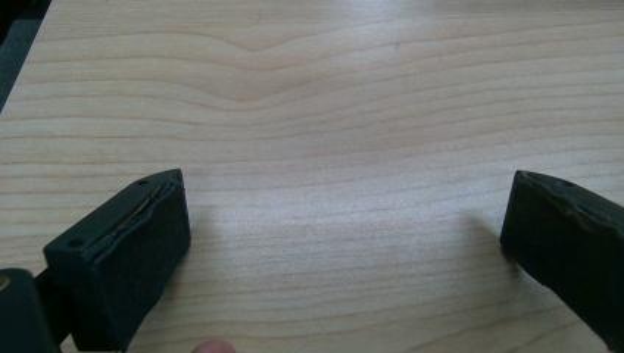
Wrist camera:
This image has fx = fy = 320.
Question: Depth of the surface at (574, 40) from the viewer?
Answer: I'd say 6.3 in.

Question: Q: distance between the surface at (202, 40) and the surface at (209, 280)?
Answer: The distance is about 4.7 in.

Question: What's the depth of the surface at (346, 339) in this frame?
Answer: Approximately 4.2 in.

